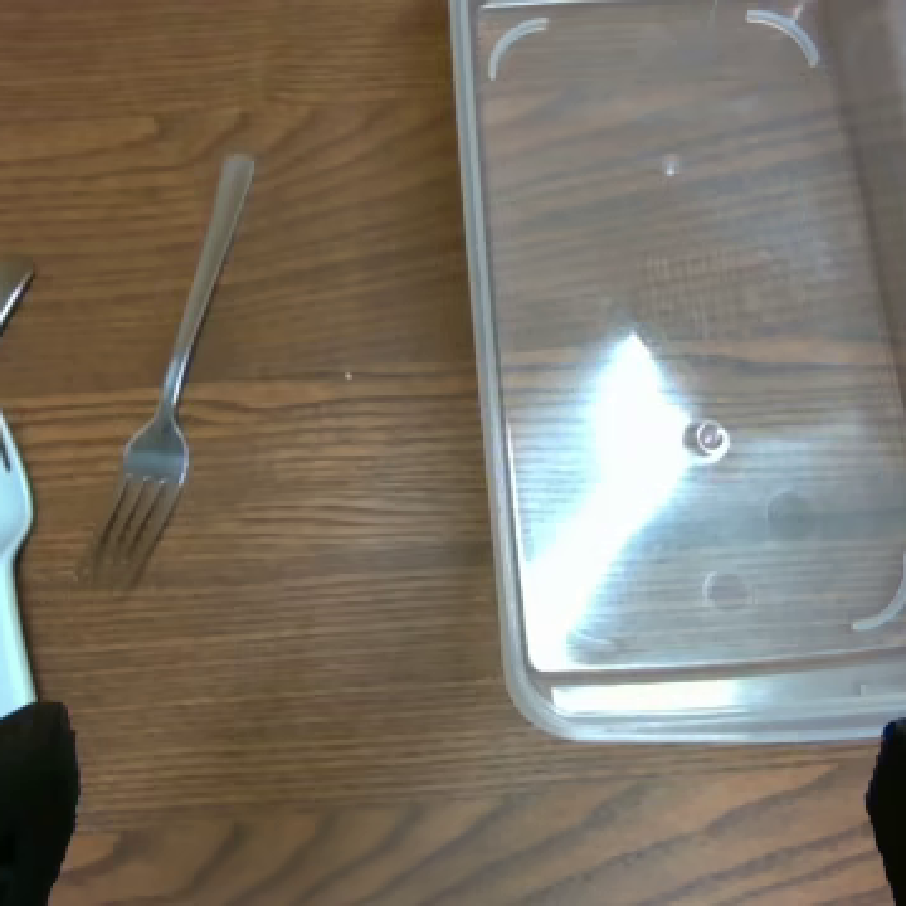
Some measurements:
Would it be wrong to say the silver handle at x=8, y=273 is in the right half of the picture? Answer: Yes
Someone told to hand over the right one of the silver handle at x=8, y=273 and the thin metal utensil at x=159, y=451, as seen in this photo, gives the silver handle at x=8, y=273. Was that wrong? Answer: Yes
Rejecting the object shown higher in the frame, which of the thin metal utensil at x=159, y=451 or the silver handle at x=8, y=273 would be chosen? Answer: The thin metal utensil
